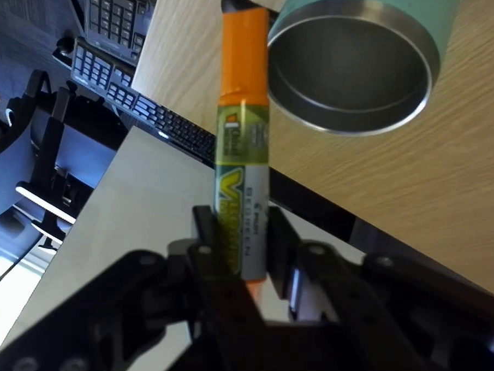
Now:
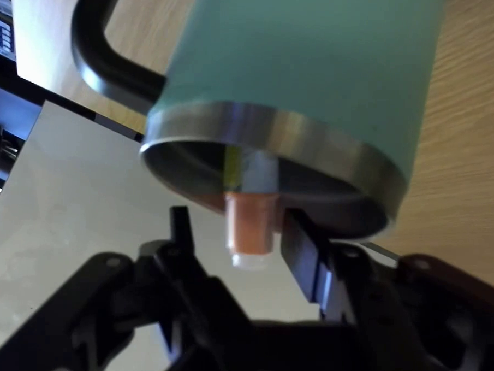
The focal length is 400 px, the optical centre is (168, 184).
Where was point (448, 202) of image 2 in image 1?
out of view
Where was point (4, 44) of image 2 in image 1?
[100, 82]
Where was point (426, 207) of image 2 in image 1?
[479, 208]
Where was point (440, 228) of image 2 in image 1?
out of view
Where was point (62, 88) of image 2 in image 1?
[166, 97]
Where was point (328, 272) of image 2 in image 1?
on the gripper
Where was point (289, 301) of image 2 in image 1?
hidden
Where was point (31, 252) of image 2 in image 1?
[111, 251]
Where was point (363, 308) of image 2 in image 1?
on the gripper
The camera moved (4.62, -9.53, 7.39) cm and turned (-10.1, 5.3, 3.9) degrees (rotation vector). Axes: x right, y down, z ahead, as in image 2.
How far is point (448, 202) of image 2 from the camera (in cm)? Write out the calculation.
In image 1: out of view, so can't triangulate
Depth ≈ 35.6 cm
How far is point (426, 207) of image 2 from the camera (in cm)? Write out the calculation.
In image 1: (479, 208)
Lens distortion: small
Corrected for the turn = (479, 208) rotated by (10.1, -5.3, -3.9) degrees = (424, 119)
Parallax in y = 119 - 207 = -88 px
Pixels from centre = 119 - 184 = -65 px
Depth = (focal length × move down - pixels from centre × move ahead) / parallax = (400 × (-9.53) - (-65) × 7.39) / (-88) = (-3812 - (-480.35)) / (-88) = -3331.65 / (-88) = 37.9 cm
